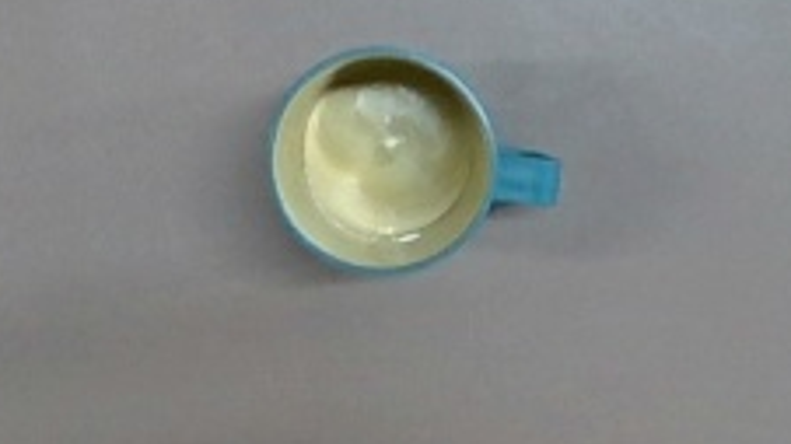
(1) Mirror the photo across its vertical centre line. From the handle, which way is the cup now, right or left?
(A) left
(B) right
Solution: B
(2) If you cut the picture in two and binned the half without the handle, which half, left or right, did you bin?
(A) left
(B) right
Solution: A
